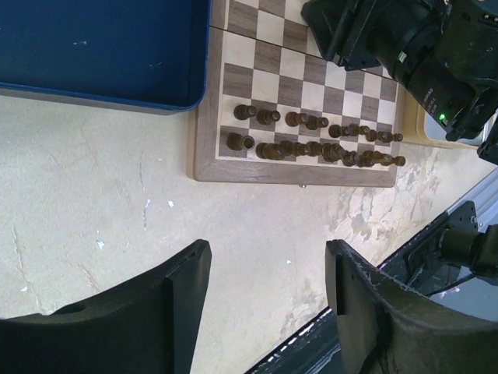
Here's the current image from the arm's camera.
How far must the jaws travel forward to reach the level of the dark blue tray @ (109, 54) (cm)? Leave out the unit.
19.7
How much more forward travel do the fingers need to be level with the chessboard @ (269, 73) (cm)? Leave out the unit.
23.9
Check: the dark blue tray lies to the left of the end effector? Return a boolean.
True
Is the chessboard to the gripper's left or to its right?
left
